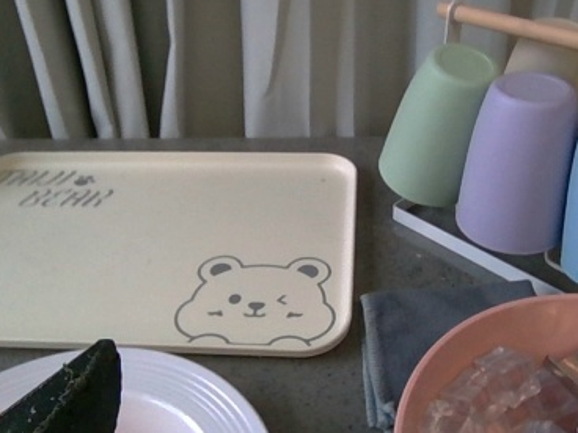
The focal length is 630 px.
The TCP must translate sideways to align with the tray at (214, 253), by 10.3 centimetres to the left.
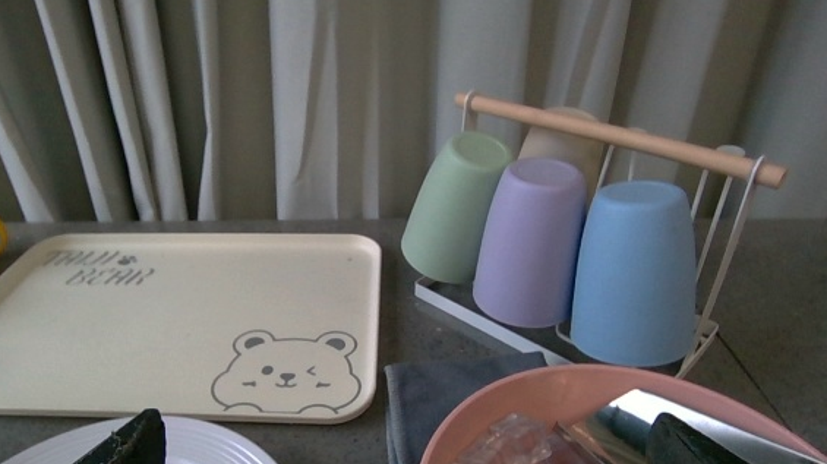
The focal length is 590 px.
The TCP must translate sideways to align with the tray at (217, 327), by 13.5 centimetres to the left.
